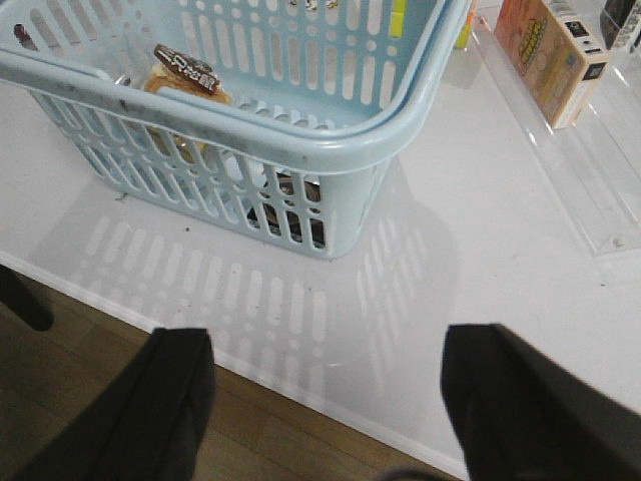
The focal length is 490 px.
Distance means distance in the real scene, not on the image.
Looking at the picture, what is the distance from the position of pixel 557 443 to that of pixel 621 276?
0.40 metres

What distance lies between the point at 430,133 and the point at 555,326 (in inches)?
8.61

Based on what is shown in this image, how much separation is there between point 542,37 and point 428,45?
0.25 meters

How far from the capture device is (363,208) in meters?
0.37

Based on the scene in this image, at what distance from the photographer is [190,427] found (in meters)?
0.09

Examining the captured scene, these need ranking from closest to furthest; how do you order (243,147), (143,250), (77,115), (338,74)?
(243,147) → (77,115) → (143,250) → (338,74)

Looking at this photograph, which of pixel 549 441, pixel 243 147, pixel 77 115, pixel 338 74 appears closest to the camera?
pixel 549 441

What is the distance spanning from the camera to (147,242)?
442 mm

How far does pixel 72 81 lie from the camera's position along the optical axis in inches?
11.15

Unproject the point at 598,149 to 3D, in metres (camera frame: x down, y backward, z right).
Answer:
(-0.077, -0.488, 0.275)

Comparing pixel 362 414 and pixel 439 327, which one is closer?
pixel 362 414

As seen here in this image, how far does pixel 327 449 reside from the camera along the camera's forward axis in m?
1.05

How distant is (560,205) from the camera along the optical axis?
1.488 ft

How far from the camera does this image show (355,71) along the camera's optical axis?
0.48 meters

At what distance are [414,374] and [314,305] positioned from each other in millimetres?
94

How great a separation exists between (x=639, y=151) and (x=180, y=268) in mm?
450

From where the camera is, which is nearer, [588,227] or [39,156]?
[588,227]

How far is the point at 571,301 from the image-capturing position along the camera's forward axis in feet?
1.32

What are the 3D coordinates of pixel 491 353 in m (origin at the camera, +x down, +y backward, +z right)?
(0.024, -0.095, 0.033)

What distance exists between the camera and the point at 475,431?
0.297 ft

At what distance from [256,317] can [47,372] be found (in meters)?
1.01

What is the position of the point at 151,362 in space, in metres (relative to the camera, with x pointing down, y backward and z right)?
(0.025, -0.094, -0.031)

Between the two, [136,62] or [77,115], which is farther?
[136,62]
